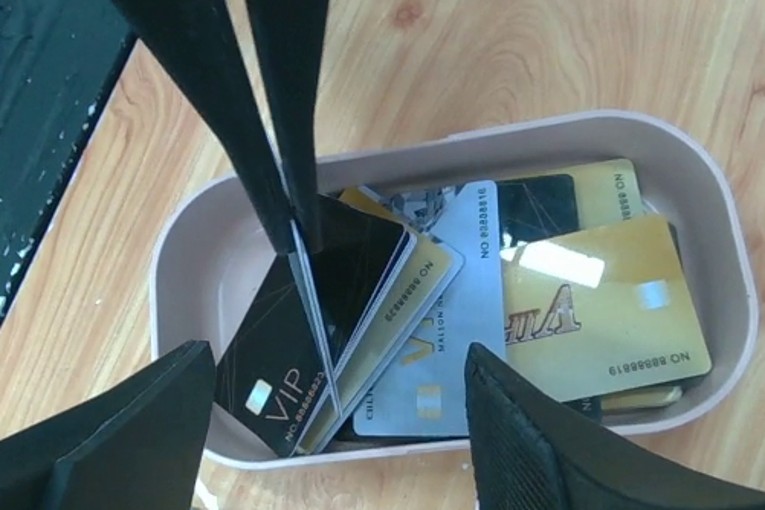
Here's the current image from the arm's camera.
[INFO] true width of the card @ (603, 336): 6.0 cm
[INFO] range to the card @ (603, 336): 21.3 cm
